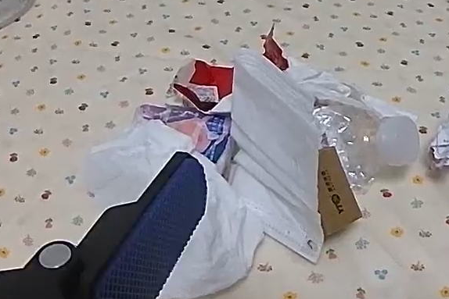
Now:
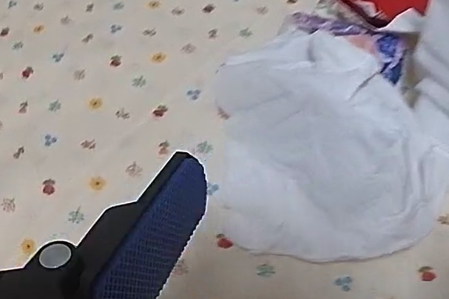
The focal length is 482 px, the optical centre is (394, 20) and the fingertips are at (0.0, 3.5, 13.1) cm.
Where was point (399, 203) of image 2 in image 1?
[206, 253]
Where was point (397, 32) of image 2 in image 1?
[222, 113]
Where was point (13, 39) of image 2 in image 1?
out of view
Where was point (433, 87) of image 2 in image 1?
[244, 157]
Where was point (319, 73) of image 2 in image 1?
[146, 156]
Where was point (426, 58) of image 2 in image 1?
[237, 134]
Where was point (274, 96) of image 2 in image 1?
[114, 176]
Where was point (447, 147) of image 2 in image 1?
[261, 207]
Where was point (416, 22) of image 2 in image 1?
[239, 101]
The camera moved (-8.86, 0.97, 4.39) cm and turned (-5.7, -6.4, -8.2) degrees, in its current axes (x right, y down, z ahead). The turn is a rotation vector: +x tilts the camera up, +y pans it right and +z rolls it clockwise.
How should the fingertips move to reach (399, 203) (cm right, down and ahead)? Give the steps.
Match in image 1: (206, 253)
Lens distortion: too large to triangulate
Estimated depth ≈ 20.2 cm
Right of the camera ≈ 0.2 cm
Down from the camera ≈ 8.1 cm
Offset = (right, down, depth) − fingertips = (0.2, 8.1, 20.2) − (0.0, 3.5, 13.1) = (0.2, 4.6, 7.1) cm
Is that point where the fingertips would close? no
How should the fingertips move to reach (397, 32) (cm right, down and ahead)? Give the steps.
Match in image 1: (222, 113)
Lens distortion: too large to triangulate
Estimated depth ≈ 28.2 cm
Right of the camera = (x − centre x) × depth / focal length = (397 − 394) × 28.2 / 482 = 0.2 cm
Down from the camera = (y − centre y) × depth / focal length = (32 − 20) × 28.2 / 482 = 0.7 cm
Offset = (right, down, depth) − fingertips = (0.2, 0.7, 28.2) − (0.0, 3.5, 13.1) = (0.2, -2.8, 15.1) cm
Is that point where the fingertips would close? no
